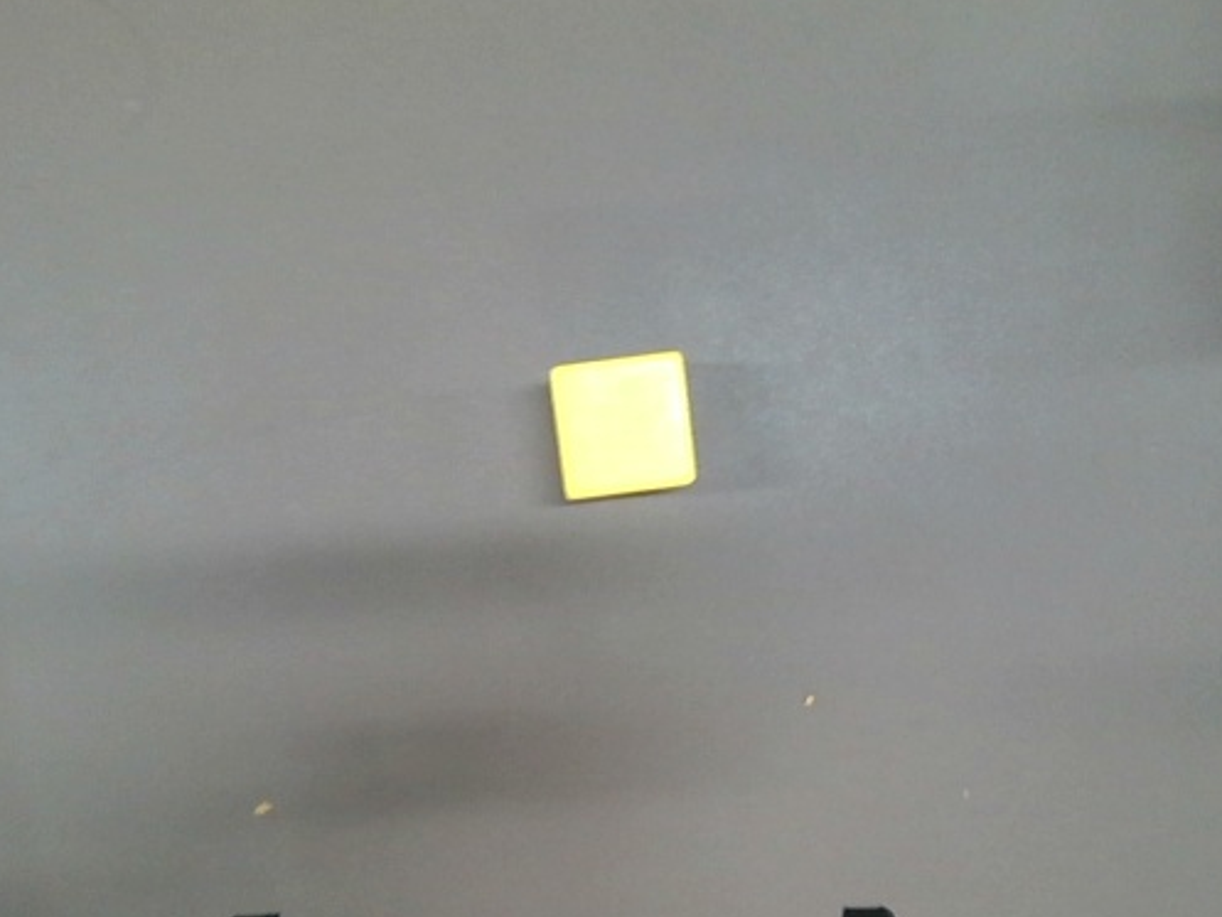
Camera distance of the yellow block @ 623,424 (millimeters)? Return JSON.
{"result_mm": 352}
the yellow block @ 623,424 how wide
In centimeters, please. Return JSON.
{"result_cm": 5.4}
